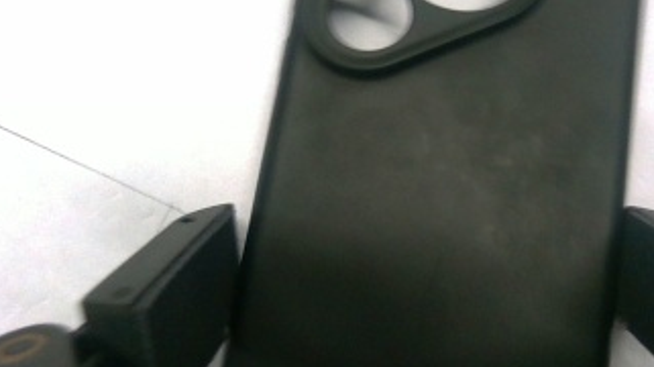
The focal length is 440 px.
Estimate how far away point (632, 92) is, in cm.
10.1
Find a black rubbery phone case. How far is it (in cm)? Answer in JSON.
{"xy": [422, 310], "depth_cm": 8.4}
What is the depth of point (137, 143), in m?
0.103
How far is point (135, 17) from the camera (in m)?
0.107
